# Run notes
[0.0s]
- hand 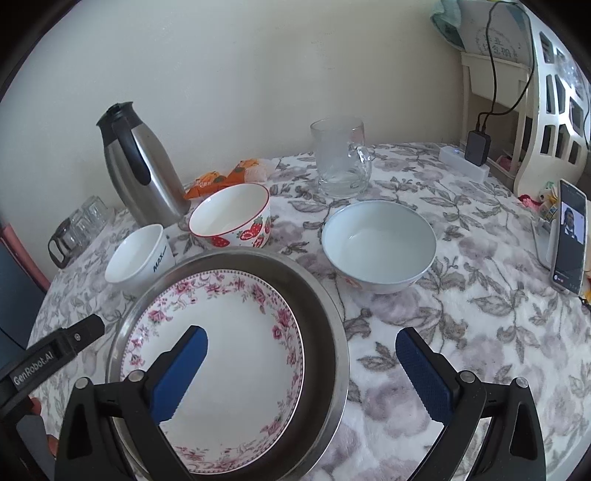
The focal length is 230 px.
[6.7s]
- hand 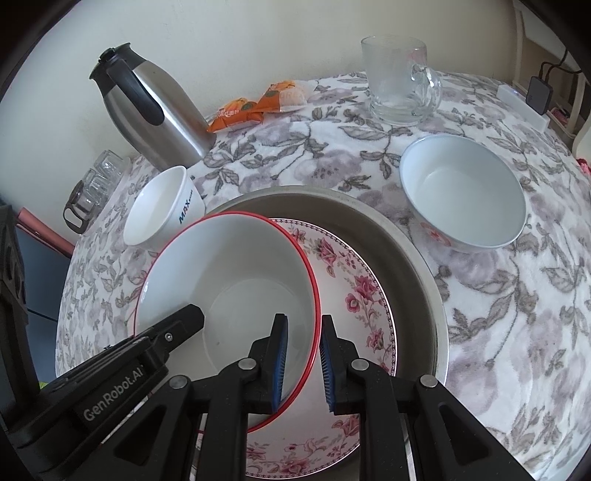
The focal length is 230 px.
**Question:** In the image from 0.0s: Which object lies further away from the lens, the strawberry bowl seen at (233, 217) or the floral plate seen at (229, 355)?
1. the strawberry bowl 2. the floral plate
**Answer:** 1

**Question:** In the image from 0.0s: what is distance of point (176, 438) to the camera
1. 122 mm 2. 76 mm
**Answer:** 1

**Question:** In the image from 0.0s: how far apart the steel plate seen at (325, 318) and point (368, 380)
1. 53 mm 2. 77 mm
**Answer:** 2

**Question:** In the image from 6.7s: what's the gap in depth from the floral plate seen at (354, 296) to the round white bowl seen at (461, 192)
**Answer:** 21 mm

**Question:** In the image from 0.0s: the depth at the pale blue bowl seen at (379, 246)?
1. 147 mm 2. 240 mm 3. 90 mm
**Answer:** 2

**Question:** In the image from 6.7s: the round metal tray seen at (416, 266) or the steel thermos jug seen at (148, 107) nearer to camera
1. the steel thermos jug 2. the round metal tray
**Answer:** 2

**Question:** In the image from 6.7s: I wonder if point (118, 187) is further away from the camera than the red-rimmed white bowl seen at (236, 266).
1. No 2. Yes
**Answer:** 2

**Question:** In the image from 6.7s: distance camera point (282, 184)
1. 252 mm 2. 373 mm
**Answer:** 1

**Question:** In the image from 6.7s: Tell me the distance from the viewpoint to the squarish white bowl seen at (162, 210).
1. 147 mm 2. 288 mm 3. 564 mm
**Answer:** 2

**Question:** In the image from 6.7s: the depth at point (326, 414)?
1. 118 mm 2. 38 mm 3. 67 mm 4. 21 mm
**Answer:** 1

